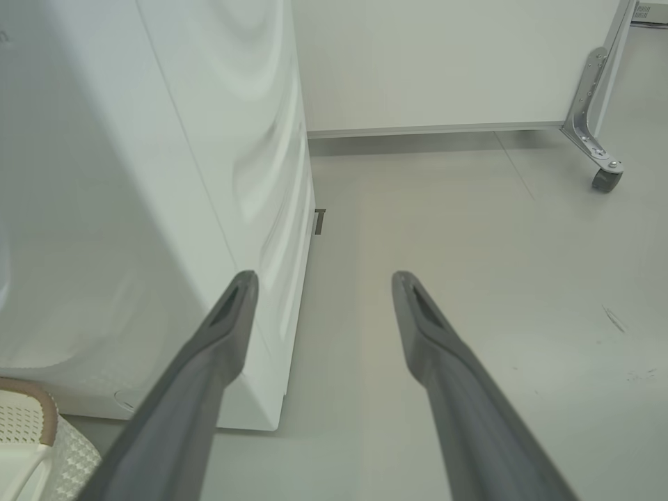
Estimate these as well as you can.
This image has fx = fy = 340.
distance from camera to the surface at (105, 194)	5.7 inches
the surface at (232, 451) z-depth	14.7 inches
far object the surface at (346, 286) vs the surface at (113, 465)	the surface at (346, 286)
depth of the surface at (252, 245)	11.7 inches
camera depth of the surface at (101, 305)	8.1 inches
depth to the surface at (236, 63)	10.3 inches
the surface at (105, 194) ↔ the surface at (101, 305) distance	3.8 inches
